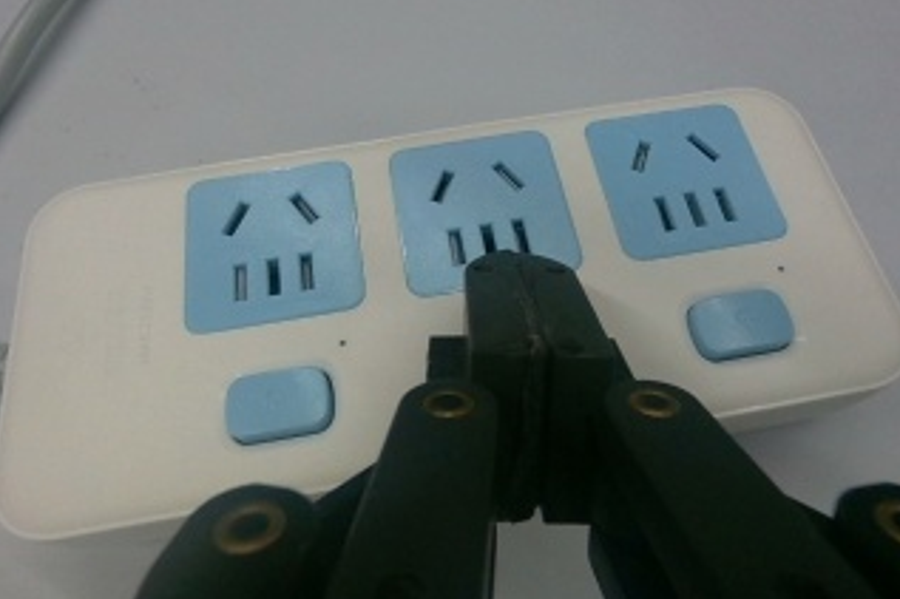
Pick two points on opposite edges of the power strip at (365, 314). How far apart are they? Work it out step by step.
Real size ≈ 16.4 cm
Opposite edges: (6, 372), (864, 235)
Size in the image = √((864 − 6)² + (372 − 235)²) = 869 px
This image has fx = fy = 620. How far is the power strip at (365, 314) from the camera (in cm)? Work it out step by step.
Distance = focal length × real size ÷ size in the image = 620 × 16.4 ÷ 869 = 11.7 cm
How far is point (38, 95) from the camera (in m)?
0.18
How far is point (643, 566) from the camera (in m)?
0.07
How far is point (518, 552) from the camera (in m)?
0.12
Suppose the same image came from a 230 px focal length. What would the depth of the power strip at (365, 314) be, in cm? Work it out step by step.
Distance = focal length × real size ÷ size in the image = 230 × 16.4 ÷ 869 = 4.3 cm
